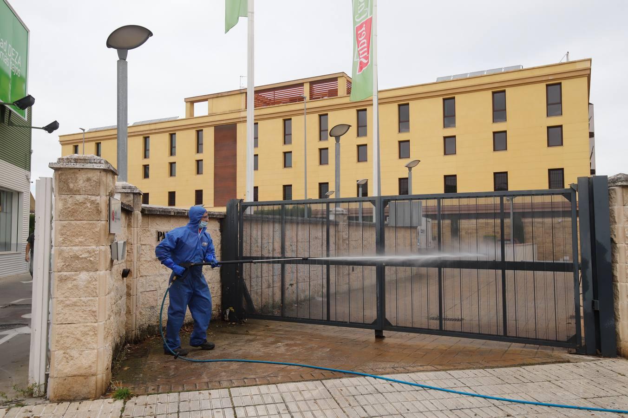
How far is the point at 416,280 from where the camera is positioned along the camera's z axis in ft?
21.9

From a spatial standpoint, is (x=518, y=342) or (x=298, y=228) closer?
(x=518, y=342)

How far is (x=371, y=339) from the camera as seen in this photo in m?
7.02

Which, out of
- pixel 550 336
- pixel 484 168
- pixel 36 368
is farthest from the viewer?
pixel 484 168

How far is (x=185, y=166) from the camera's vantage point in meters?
45.0

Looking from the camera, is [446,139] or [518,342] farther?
[446,139]

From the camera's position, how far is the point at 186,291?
6145 mm

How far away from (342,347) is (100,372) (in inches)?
123

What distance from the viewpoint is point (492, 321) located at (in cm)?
630

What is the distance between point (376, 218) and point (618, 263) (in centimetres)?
310

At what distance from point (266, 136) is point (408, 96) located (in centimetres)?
1260

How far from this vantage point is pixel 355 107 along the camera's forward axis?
3722 centimetres

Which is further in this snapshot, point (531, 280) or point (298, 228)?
point (298, 228)

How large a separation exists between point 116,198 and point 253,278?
9.27 ft

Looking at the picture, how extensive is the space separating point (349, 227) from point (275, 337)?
203 cm

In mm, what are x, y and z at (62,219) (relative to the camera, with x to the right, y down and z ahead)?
(-2381, 99, 4500)

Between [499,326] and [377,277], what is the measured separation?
5.75 feet

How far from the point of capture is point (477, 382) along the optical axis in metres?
4.91

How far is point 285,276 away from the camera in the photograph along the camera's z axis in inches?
311

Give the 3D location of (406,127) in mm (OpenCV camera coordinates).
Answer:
(6999, -6192, 35969)

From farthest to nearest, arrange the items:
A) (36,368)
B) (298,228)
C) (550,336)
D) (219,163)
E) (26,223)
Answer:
(219,163) > (26,223) > (298,228) > (550,336) > (36,368)

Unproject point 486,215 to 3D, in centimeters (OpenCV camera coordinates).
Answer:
(231, 8, 639)

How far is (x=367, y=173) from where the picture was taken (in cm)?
3712
